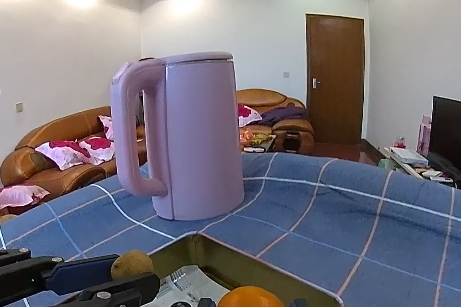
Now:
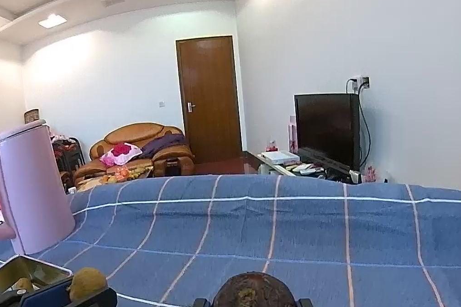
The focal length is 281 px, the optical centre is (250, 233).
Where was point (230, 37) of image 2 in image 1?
[361, 21]
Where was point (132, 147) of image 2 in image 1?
[252, 111]
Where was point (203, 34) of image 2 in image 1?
[334, 13]
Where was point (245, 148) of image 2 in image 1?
[364, 136]
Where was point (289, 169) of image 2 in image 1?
[418, 171]
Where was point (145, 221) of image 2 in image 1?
[364, 218]
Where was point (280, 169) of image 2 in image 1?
[409, 170]
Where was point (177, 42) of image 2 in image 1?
[307, 15]
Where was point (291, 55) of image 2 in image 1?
[430, 53]
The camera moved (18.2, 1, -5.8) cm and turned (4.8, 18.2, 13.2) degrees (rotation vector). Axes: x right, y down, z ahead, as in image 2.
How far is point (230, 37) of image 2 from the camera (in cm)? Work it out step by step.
In image 1: (361, 21)
Lens distortion: too large to triangulate
Estimated depth: about 359.5 cm
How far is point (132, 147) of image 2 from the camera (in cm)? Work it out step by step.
In image 1: (252, 111)
Lens distortion: too large to triangulate
Estimated depth: about 318.6 cm
